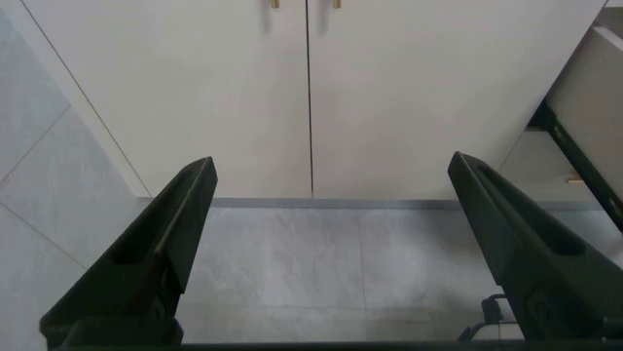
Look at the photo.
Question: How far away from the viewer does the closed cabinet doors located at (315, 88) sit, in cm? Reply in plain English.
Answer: The camera's distance to the closed cabinet doors located at (315, 88) comes out to 51.9 cm.

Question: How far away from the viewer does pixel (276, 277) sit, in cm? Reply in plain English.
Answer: The camera's distance to pixel (276, 277) comes out to 71.4 cm.

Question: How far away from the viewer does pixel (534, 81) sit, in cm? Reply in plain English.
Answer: The camera's distance to pixel (534, 81) comes out to 50.5 cm.

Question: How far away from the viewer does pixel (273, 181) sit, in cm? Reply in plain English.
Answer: The camera's distance to pixel (273, 181) comes out to 70.0 cm.

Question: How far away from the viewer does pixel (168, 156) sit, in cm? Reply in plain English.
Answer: The camera's distance to pixel (168, 156) comes out to 63.5 cm.

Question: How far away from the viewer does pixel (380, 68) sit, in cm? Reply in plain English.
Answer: The camera's distance to pixel (380, 68) comes out to 49.0 cm.

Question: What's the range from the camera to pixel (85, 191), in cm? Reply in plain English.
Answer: From the look of it, pixel (85, 191) is 57.9 cm from the camera.

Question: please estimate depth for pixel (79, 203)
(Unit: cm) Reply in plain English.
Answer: Along the camera's viewing axis, pixel (79, 203) is 56.8 cm out.

